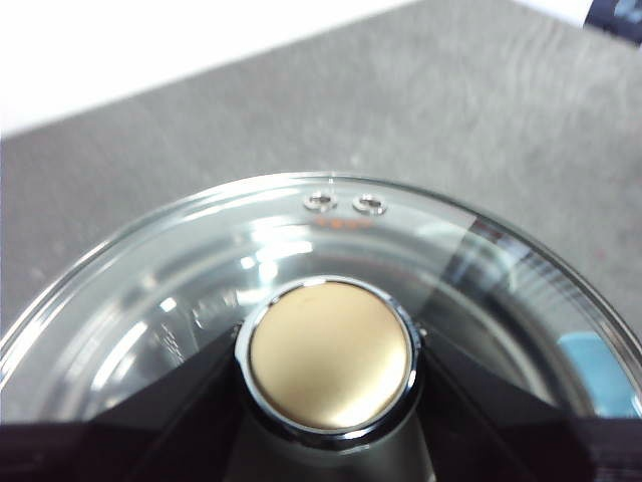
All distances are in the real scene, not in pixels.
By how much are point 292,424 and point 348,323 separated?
26 millimetres

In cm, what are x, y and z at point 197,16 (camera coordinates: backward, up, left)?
(-58.5, 28.7, 16.8)

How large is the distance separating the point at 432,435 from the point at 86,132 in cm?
54.5

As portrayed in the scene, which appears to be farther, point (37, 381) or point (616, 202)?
point (616, 202)

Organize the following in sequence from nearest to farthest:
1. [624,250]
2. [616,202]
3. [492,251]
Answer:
1. [492,251]
2. [624,250]
3. [616,202]

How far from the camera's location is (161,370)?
0.488 feet

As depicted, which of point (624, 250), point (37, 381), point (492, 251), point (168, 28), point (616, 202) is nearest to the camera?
point (37, 381)

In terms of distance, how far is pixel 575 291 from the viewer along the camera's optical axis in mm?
160

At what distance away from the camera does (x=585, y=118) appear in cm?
58.4

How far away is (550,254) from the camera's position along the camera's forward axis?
0.170 metres

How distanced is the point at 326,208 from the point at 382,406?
102 millimetres

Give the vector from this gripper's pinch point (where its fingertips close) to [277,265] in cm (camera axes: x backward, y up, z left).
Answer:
(-4.2, 1.8, 2.0)

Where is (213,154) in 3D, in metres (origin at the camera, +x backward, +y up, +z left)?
(-0.511, 0.098, 0.129)

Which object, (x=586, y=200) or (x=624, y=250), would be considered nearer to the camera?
(x=624, y=250)

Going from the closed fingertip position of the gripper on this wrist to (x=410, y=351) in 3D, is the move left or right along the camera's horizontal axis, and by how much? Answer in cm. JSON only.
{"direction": "right", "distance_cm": 1.9}

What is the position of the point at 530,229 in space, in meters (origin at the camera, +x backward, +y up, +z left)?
(-0.452, 0.012, -0.199)

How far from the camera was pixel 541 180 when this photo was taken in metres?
0.503

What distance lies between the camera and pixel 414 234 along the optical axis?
17.9 centimetres

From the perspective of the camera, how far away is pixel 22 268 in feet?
1.290

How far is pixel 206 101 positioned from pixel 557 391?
54.1 centimetres

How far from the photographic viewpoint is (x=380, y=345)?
0.342ft

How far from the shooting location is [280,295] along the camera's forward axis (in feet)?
0.376

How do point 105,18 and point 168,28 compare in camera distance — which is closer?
point 105,18

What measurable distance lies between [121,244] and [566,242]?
40.9 cm

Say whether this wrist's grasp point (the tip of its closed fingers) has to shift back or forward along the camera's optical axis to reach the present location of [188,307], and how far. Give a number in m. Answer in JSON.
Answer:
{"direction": "forward", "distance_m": 0.030}

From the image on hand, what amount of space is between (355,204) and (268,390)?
0.335 feet

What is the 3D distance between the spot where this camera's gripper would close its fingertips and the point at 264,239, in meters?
0.059
